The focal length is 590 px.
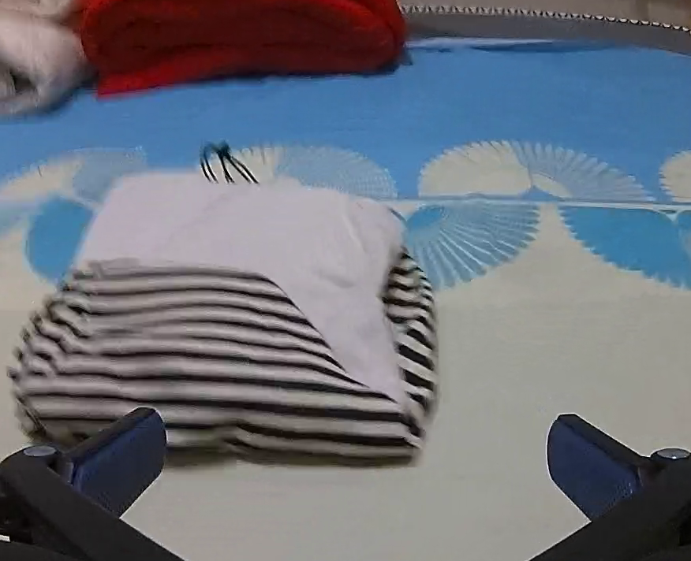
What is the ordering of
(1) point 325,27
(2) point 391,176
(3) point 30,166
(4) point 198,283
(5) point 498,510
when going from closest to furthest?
(5) point 498,510 < (4) point 198,283 < (2) point 391,176 < (3) point 30,166 < (1) point 325,27

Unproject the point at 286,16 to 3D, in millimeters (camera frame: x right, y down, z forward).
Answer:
(-101, -443, 917)

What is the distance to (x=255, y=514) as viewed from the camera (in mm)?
332

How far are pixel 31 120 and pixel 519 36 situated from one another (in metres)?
0.997

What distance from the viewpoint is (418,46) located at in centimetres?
109.9

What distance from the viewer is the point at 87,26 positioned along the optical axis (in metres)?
0.922

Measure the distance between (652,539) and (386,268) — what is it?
0.386m

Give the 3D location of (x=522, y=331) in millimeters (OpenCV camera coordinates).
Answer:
(140, 40, 451)

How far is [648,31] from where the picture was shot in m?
1.218

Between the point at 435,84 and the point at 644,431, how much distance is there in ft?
2.350

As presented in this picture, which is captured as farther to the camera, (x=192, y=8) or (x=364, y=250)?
(x=192, y=8)

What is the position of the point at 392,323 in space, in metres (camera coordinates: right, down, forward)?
(0.033, 0.031, 0.420)

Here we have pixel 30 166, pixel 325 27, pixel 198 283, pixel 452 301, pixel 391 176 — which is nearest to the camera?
pixel 198 283

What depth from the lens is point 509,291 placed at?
1.623 feet

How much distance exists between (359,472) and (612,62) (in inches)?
38.89

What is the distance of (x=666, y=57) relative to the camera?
1.041 meters

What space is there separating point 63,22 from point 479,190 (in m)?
0.870

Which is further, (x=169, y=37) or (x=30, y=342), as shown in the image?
(x=169, y=37)

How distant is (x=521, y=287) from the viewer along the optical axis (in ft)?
1.629

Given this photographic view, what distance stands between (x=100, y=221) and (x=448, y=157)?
0.420m

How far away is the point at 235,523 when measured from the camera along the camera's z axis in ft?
1.073

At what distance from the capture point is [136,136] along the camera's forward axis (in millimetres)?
841

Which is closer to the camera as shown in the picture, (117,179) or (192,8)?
(117,179)
